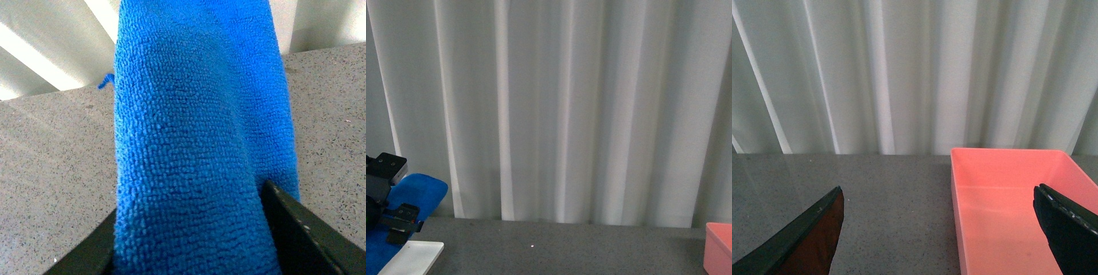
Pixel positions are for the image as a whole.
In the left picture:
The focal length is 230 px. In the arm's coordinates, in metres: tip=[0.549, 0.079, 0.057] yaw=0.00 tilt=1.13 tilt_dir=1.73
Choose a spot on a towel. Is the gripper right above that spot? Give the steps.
Towel: pixel (194, 144)
Where the gripper would land: (202, 188)
Error right in the image: about 0.005 m (as if seen from straight overhead; perspective puts the point's pixel left of the landing spot)
Error up in the image: about 0.002 m
Image right, in the arm's axes = (cos(yaw), sin(yaw)) = (cos(0.00), sin(0.00)) = (1.000, 0.000)
Image up, in the arm's axes = (-sin(yaw), cos(yaw)) = (0.000, 1.000)
Move = error right * image right + error up * image up = 0.005 * (1.000, 0.000) + 0.002 * (0.000, 1.000) = (0.005, 0.002) m
Goal = tip + move = (0.549, 0.079) + (0.005, 0.002) = (0.554, 0.081) m
Length of the move = sqrt(0.005^2 + 0.002^2) = 0.005 m
Lined up (within 0.02 m)? 0.005 < 0.02, so yes
